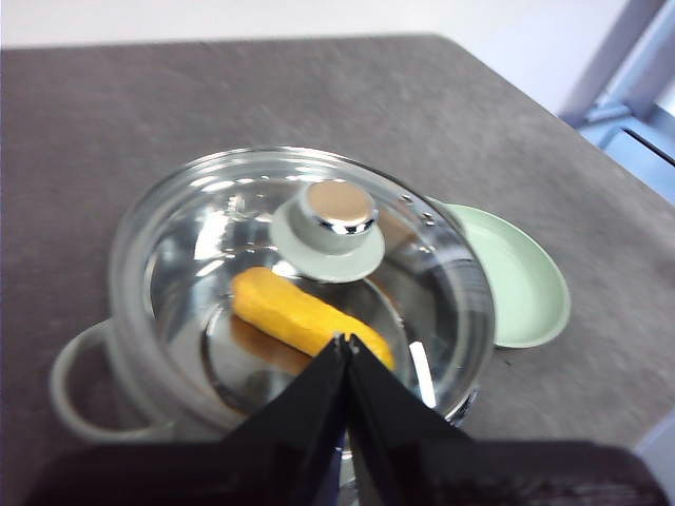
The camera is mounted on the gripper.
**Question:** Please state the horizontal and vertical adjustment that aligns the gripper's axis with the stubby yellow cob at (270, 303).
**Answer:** left 5.4 centimetres, down 8.2 centimetres

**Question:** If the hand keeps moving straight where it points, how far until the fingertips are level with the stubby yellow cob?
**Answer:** about 19.5 centimetres

